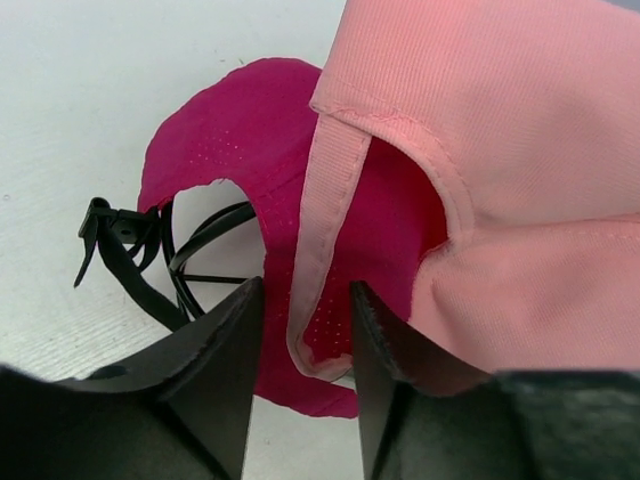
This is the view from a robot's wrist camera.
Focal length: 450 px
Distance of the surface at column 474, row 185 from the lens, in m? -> 0.135 m.
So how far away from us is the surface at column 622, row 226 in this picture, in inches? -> 5.7 in.
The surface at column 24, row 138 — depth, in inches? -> 13.6 in.
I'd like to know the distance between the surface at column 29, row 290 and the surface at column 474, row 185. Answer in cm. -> 32.4 cm.
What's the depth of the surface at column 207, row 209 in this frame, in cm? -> 37.7 cm.
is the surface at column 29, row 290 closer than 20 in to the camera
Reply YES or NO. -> YES.
